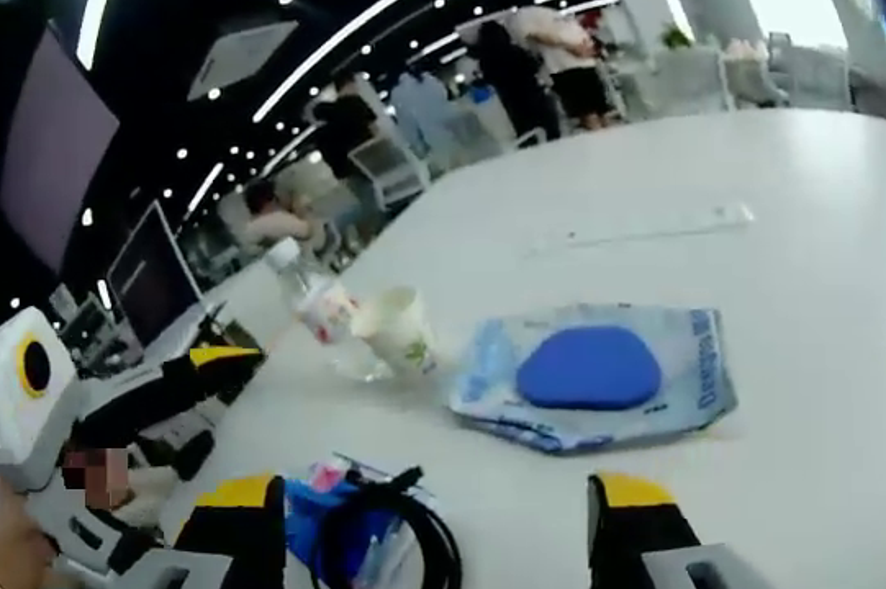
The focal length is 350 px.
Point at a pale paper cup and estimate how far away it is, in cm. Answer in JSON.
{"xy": [402, 331], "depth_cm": 29.3}
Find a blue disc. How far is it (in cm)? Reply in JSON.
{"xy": [601, 368], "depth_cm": 22.6}
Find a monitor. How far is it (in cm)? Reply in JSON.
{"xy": [151, 282], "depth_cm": 54.7}
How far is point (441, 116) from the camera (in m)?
2.395
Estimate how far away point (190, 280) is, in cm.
52.5
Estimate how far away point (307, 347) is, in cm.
54.7
